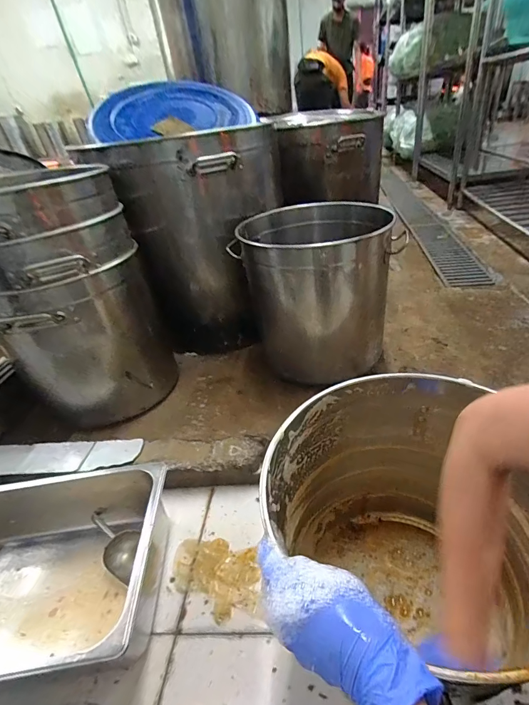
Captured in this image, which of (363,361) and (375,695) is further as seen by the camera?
(363,361)

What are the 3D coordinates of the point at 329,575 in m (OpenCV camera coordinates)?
(0.052, 0.177, 0.247)

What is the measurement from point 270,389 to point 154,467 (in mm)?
424

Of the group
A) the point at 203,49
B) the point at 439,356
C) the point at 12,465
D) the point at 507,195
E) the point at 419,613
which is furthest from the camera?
the point at 507,195

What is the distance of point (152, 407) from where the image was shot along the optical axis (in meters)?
1.051

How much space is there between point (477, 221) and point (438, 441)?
2081mm

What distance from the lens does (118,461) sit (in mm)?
841

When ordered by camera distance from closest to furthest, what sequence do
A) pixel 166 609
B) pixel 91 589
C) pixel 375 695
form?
1. pixel 375 695
2. pixel 166 609
3. pixel 91 589

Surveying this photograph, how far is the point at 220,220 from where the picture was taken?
1.167 metres

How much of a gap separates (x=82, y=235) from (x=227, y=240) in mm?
393

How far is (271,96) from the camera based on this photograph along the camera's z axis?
5.872 feet

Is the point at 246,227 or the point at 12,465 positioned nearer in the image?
the point at 12,465

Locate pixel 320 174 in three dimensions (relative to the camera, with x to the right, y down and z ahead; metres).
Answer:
(0.224, -0.638, 1.388)

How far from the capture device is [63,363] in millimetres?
926

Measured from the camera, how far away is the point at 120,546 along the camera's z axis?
675mm

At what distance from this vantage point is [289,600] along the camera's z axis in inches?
9.20

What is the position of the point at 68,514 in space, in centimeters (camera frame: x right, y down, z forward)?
(-40.3, 34.7, 73.9)

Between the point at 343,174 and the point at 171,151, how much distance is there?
0.663 m

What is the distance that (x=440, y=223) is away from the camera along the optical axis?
7.466 ft

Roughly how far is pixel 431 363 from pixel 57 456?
1.032 meters

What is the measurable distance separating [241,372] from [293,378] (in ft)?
0.628

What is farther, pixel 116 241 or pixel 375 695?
pixel 116 241

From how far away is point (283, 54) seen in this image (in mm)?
1748
